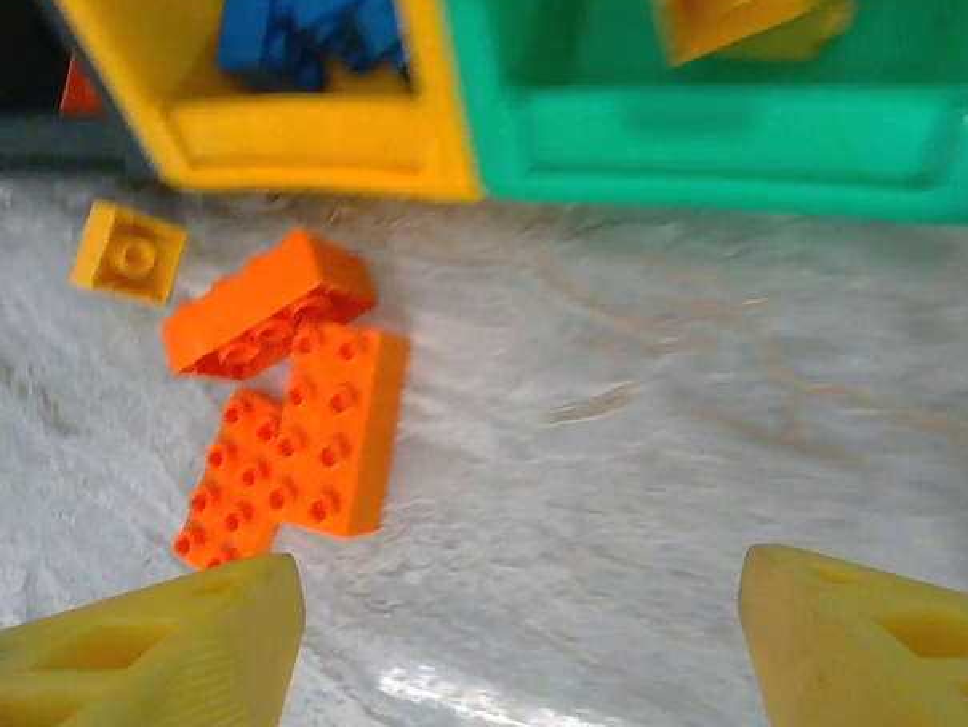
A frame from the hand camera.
How far sideways must you move the gripper to be aligned with the small yellow brick?
147 millimetres left
How far in front of the tool tip does the small yellow brick sit along the tool axis, ignoring sideways offset?
159 millimetres
